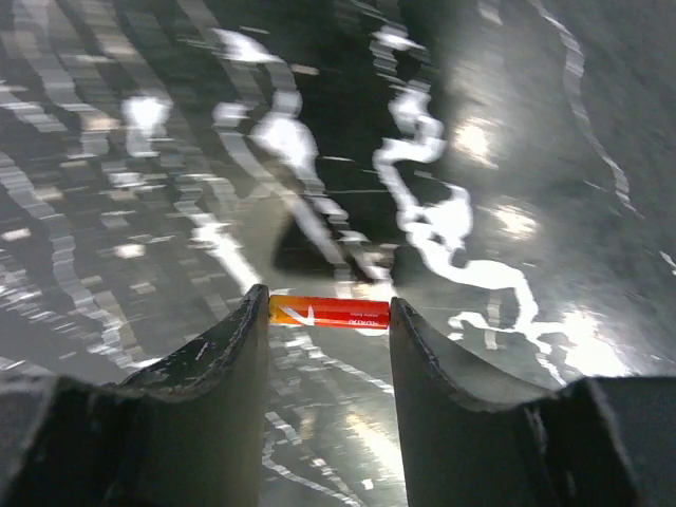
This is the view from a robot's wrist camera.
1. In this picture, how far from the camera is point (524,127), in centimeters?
about 12.9 centimeters
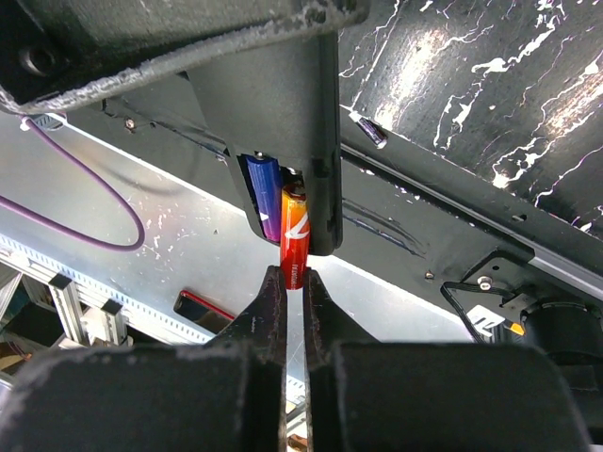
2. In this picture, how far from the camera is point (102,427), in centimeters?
about 3.0 centimeters
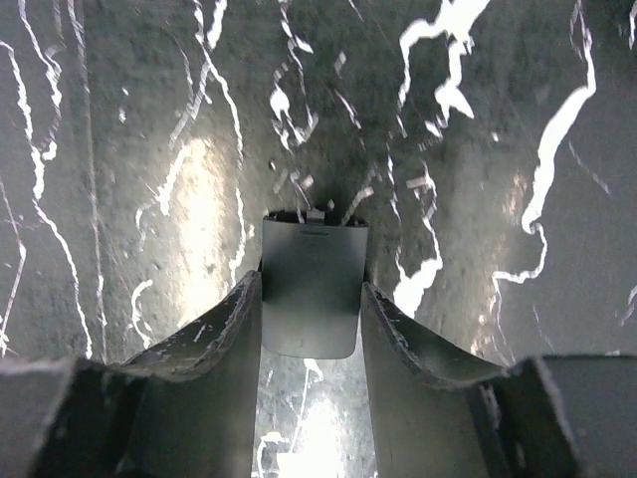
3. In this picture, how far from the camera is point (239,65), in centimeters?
about 12.8 centimeters
